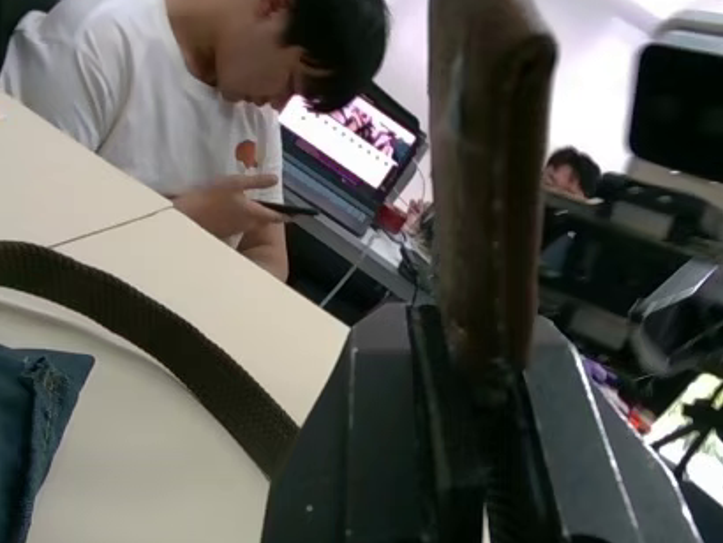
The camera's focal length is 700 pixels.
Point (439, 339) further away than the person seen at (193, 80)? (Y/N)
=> N
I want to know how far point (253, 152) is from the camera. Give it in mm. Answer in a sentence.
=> Point (253, 152) appears at a camera distance of 1176 mm.
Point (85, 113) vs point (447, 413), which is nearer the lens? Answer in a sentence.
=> Measured from the camera, the closer of point (85, 113) and point (447, 413) is point (447, 413).
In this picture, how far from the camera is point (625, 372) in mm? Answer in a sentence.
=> In this image, the depth of point (625, 372) is roughly 228 mm.
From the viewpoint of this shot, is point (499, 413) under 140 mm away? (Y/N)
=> Y
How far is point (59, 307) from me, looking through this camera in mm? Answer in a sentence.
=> From the look of it, point (59, 307) is 453 mm from the camera.
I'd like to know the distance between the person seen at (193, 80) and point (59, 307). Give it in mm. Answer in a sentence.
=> The segment joining the person seen at (193, 80) and point (59, 307) has a length of 686 mm.
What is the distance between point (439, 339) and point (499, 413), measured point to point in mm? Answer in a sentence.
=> The distance of point (439, 339) from point (499, 413) is about 12 mm.
